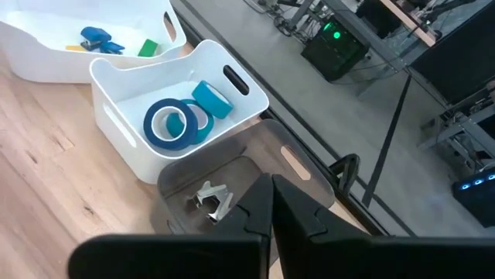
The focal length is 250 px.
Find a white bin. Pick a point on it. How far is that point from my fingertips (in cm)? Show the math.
Where the fingertips would meet: pixel (272, 184), depth ≈ 10.9 cm
White bin: pixel (128, 89), depth ≈ 32.2 cm
Ahead = object depth − fingertip depth = 32.2 − 10.9 = 21.3 cm
Right of the fingertips ≈ -16.4 cm
Down from the fingertips ≈ -8.4 cm
Total distance = √(ahead² + right² + down²) = √(21.3² + (-16.4)² + (-8.4)²) = 28.2 cm
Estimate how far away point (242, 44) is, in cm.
233.1
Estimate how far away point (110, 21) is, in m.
0.39
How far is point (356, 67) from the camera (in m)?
3.11
